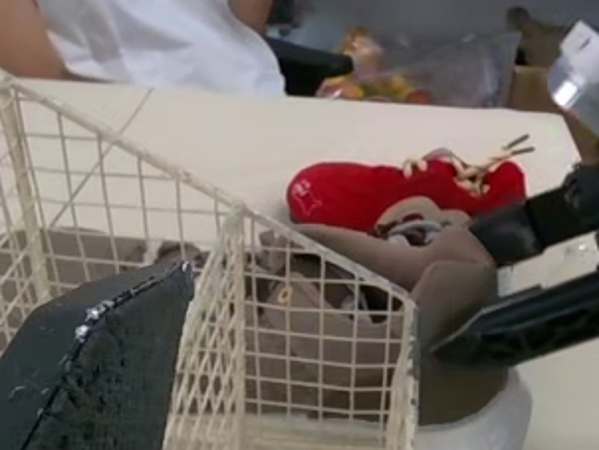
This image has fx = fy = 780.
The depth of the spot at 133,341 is 8.4 centimeters.
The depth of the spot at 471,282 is 30.5 centimeters.
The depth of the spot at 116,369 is 7.9 centimeters.
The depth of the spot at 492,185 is 49.5 centimeters.
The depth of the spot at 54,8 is 91.7 centimeters.
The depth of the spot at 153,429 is 9.0 centimeters.
